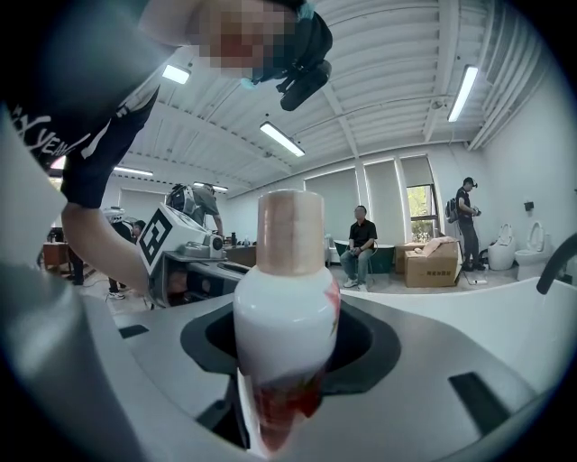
(1) Find the distance between the spot at (393, 187) and the camera.
Solution: about 2.88m
(2) The spot at (248, 109) is how far from the camera?
Solution: about 1.88m
(3) distance camera the spot at (343, 188)
Solution: about 3.62m
(4) Along the viewing direction, how far away is the spot at (360, 241)?
Solution: about 2.18m
(5) Give the depth of the spot at (192, 181) relative to the camera.
Solution: about 4.49m
(6) How far away from the viewer does the spot at (343, 153) sit?
Solution: about 3.28m
